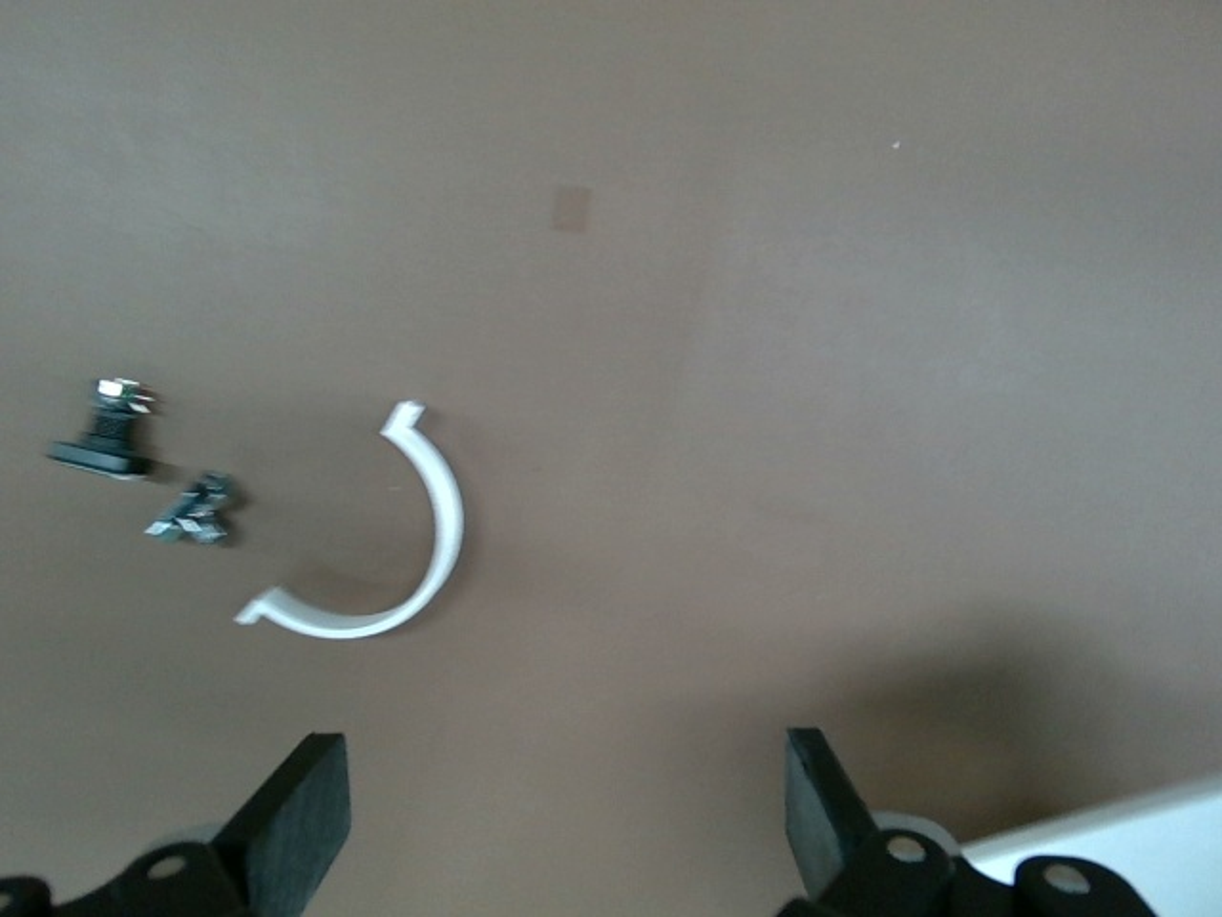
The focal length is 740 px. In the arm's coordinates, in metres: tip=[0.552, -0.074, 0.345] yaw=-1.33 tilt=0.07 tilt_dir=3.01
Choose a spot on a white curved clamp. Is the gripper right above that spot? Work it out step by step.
White curved clamp: at (449, 518)
Spot straight below the gripper: (614, 480)
Gap right in the picture ~ -0.112 m
Gap up in the picture ~ -0.023 m
Picture right, in the arm's axes = (cos(yaw), sin(yaw)) = (cos(-1.33), sin(-1.33)) = (0.238, -0.971)
Picture up, in the arm's axes = (-sin(yaw), cos(yaw)) = (0.971, 0.238)
Move = gap right * picture right + gap up * picture up = -0.112 * (0.238, -0.971) + (-0.023) * (0.971, 0.238) = (-0.049, 0.103) m
New position = tip + move = (0.552, -0.074) + (-0.049, 0.103) = (0.503, 0.029) m
Distance to move = sqrt((-0.049)**2 + 0.103**2) = 0.114 m
Lined up (within 0.02 m)? 0.114 >= 0.02, so no
